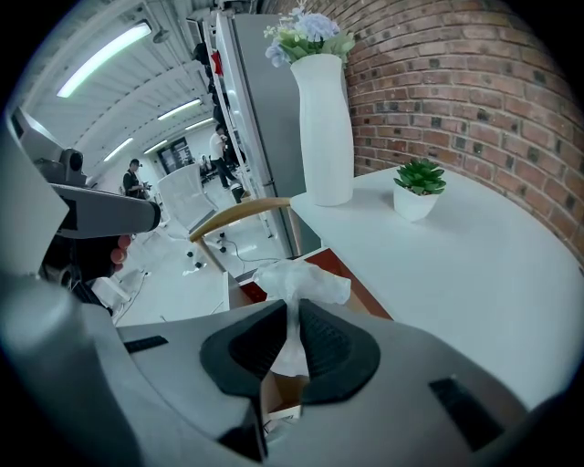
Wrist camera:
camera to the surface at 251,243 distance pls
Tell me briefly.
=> 1.443 meters or so.
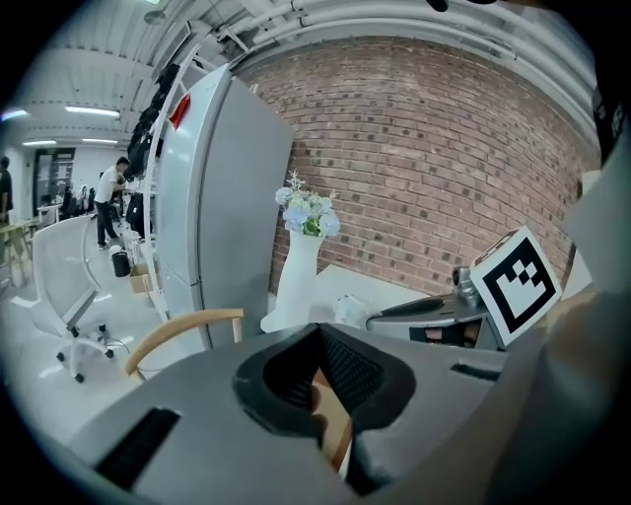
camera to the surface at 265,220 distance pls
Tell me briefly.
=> 0.817 meters or so.
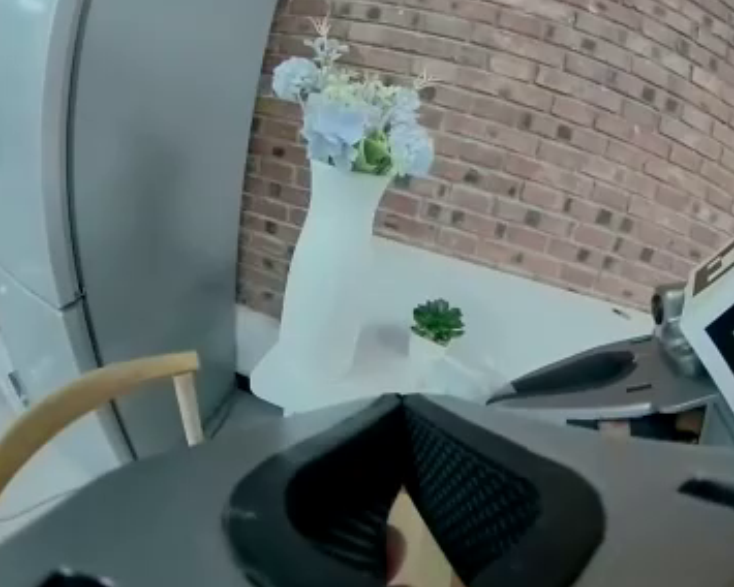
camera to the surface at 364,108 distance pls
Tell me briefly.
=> 0.216 meters or so.
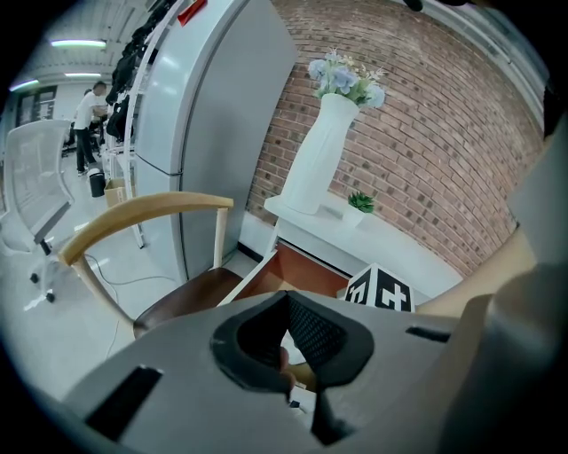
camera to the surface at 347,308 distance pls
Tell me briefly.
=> 0.075 meters or so.
